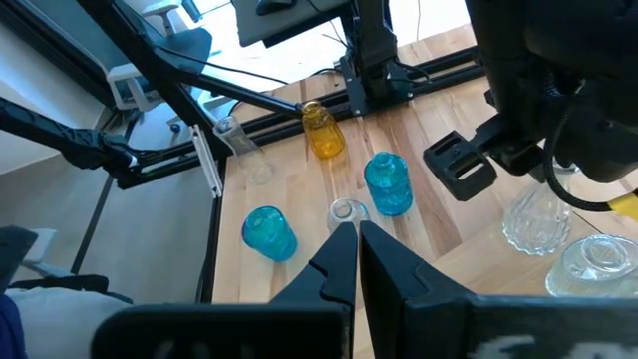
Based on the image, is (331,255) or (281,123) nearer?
(331,255)

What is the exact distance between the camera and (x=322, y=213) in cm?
56.2

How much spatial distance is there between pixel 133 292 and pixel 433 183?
1.74 meters

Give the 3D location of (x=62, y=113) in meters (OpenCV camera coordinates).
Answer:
(-2.121, -0.533, 2.573)

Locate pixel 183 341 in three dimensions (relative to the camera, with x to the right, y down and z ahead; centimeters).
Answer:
(-1.6, 1.8, 3.5)

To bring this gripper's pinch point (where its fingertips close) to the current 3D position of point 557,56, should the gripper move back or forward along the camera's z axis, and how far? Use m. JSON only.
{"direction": "forward", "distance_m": 0.037}

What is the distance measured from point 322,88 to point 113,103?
2.80 m

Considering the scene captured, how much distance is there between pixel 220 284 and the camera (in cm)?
54.2

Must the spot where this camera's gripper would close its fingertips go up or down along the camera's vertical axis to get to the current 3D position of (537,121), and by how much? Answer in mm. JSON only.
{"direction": "up", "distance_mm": 58}

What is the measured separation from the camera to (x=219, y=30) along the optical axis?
2.90m

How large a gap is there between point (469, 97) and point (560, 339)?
25.54 inches

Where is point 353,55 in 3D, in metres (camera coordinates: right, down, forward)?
(0.050, -0.222, 0.578)

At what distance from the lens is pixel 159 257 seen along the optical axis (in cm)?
175.2

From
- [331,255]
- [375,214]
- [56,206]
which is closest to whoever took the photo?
[331,255]

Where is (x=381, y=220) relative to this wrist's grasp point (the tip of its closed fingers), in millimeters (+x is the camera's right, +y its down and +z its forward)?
(79, 48, 409)

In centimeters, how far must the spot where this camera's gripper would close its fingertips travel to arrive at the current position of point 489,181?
17.1

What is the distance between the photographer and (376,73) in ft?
1.99

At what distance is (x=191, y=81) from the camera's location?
0.58 m

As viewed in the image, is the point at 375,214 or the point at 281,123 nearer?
the point at 375,214

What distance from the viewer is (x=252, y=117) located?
77.7 cm

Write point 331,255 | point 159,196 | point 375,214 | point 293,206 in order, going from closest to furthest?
1. point 331,255
2. point 375,214
3. point 293,206
4. point 159,196

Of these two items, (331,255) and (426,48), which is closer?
(331,255)

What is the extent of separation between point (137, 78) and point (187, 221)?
81.7 cm

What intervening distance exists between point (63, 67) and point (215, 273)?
2822mm

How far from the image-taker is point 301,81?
81.0 cm

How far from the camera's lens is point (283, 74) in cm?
218.1

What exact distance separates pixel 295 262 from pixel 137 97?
164.2cm
